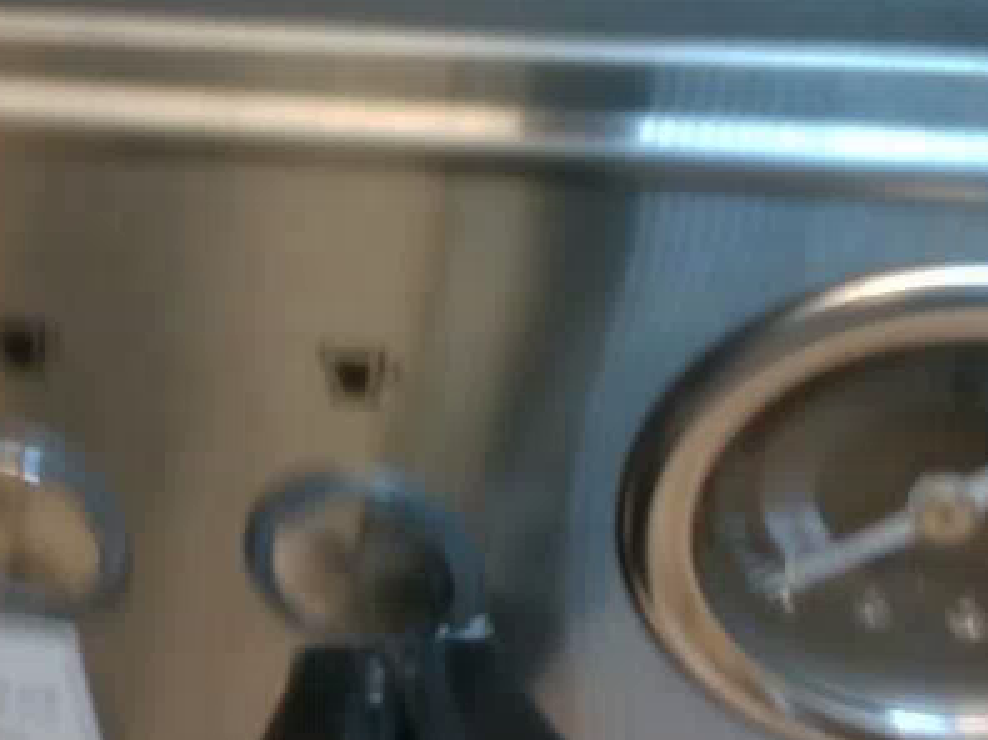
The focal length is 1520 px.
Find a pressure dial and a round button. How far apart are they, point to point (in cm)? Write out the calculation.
Pressure dial: at (916, 521), depth ≈ 11.6 cm
Round button: at (353, 546), depth ≈ 12.7 cm
Difference across the image ≈ 4.3 cm
Depth difference = 12.7 - 11.6 = 1.1 cm
Distance = √(difference across the image² + depth difference²) = √(4.3² + 1.1²) = 4.4 cm
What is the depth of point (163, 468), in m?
0.13
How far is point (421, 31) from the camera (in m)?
0.10
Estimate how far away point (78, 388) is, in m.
0.12
